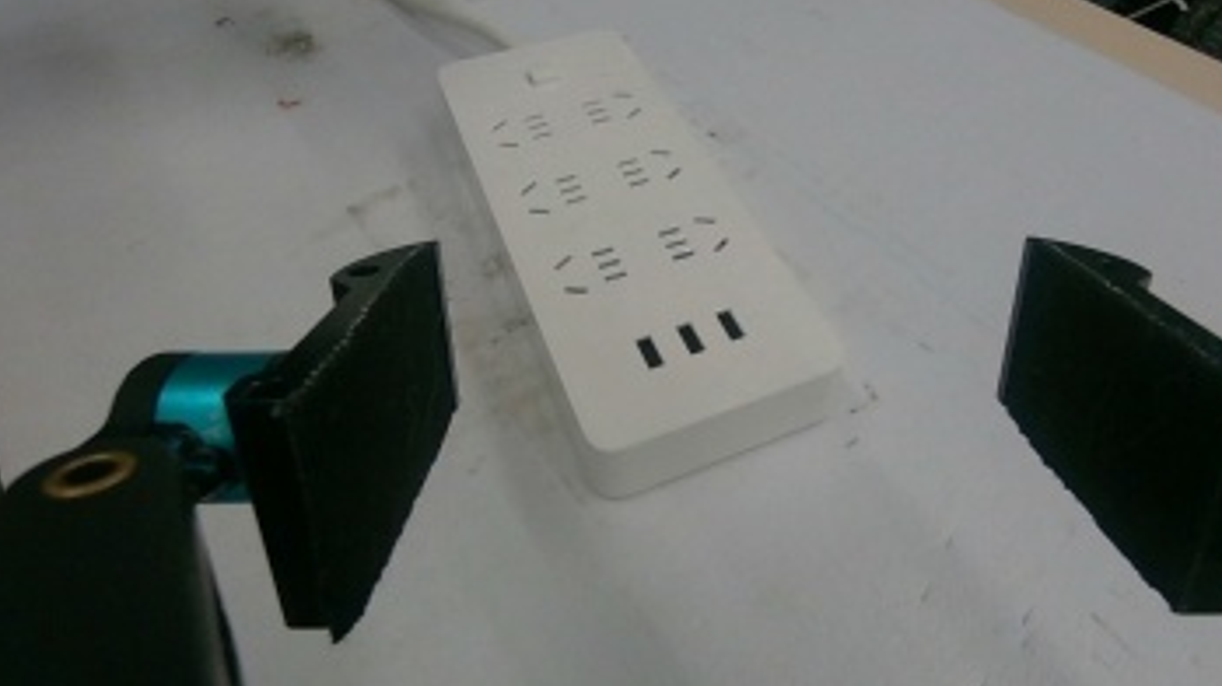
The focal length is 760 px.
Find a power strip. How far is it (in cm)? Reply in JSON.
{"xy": [691, 348], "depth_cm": 23.8}
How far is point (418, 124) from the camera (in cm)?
35.9
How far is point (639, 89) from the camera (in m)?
0.326
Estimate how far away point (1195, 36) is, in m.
1.400
